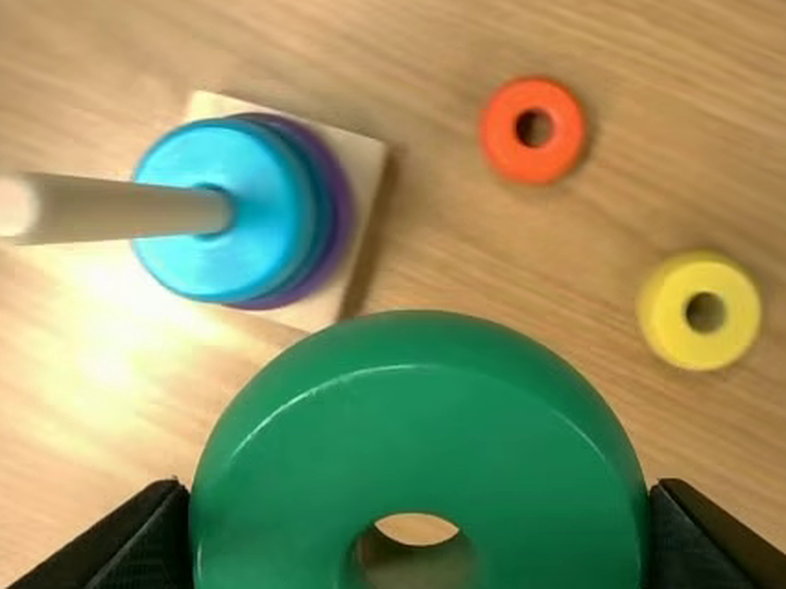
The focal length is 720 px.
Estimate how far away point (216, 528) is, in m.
0.084
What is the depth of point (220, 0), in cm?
31.2
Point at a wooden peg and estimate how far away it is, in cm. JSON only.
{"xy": [115, 207], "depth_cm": 15.9}
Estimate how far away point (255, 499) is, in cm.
8.3
